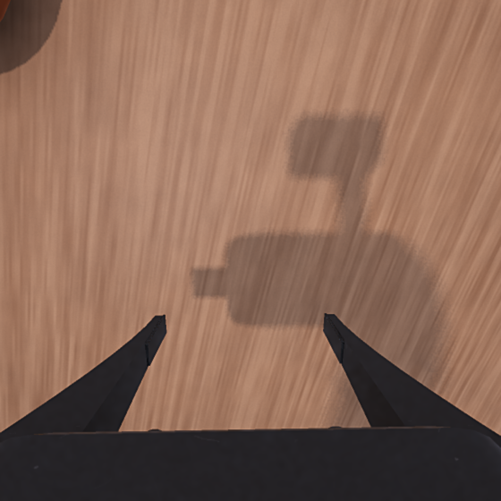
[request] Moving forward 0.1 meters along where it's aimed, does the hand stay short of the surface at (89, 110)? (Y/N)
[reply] N
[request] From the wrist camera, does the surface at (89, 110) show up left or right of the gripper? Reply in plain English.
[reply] Pretty sure it's left.
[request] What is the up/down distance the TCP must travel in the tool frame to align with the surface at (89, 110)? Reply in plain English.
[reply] You need 0.108 meters up.
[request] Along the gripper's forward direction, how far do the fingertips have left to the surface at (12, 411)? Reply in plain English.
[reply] It's 0.057 meters.
